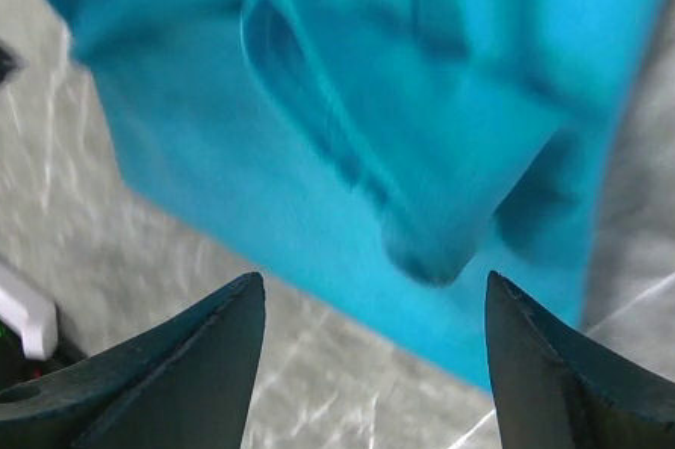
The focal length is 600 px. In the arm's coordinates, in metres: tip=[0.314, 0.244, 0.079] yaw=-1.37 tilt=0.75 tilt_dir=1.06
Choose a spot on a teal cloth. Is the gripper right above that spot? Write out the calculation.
Teal cloth: pixel (400, 164)
Spot straight below the gripper: (492, 205)
Error right in the image ≈ 0.004 m
Error up in the image ≈ 0.032 m
Image right, in the arm's axes = (cos(yaw), sin(yaw)) = (cos(-1.37), sin(-1.37)) = (0.199, -0.980)
Image up, in the arm's axes = (-sin(yaw), cos(yaw)) = (0.980, 0.199)
Move = error right · image right + error up · image up = 0.004 · (0.199, -0.980) + 0.032 · (0.980, 0.199) = (0.032, 0.002) m
Target = tip + move = (0.314, 0.244) + (0.032, 0.002) = (0.346, 0.246) m
Length of the move = √(0.032² + 0.002²) = 0.032 m
Lined up (within 0.02 m)? 0.032 ≥ 0.02, so no
